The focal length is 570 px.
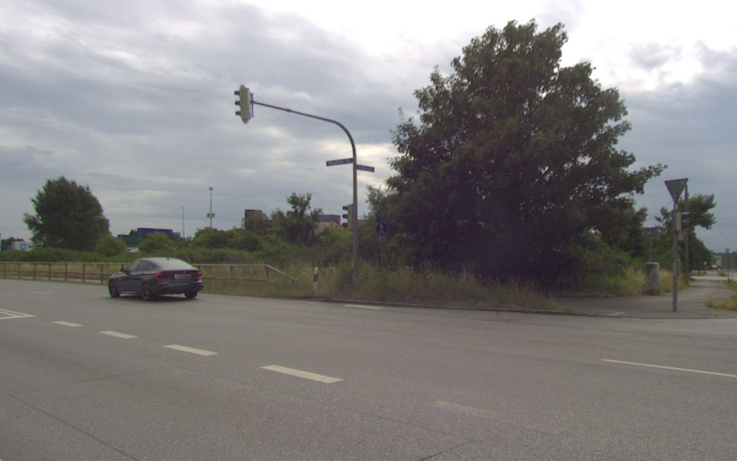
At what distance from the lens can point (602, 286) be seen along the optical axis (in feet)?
76.9

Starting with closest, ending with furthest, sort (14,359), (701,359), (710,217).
(701,359) → (14,359) → (710,217)

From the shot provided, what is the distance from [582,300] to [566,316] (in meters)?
5.75

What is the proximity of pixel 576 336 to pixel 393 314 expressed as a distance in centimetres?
579

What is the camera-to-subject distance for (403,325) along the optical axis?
12.3 m

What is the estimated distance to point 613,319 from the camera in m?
13.9

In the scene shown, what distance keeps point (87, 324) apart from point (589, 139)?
18.2 m

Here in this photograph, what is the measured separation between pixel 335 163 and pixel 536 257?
853 centimetres

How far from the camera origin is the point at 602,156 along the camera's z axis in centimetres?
1886

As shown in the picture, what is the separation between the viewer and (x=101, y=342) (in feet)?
34.2

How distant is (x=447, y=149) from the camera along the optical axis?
2419 centimetres

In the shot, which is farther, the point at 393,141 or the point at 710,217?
the point at 710,217

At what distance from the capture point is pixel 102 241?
82.0 m

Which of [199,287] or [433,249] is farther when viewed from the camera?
[433,249]

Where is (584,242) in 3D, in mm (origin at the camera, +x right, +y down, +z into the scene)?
(8198, 429, 21056)

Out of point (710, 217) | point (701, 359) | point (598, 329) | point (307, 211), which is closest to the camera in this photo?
point (701, 359)

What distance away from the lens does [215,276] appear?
19.7 m

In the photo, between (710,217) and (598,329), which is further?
(710,217)

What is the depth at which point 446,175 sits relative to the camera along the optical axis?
64.9 ft

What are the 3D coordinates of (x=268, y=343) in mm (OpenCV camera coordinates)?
(-1749, 1922, 10045)

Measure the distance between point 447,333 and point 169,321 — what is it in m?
6.93

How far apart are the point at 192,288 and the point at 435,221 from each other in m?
9.56

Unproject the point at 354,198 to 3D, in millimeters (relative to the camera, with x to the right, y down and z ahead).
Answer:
(-437, -1040, 19399)
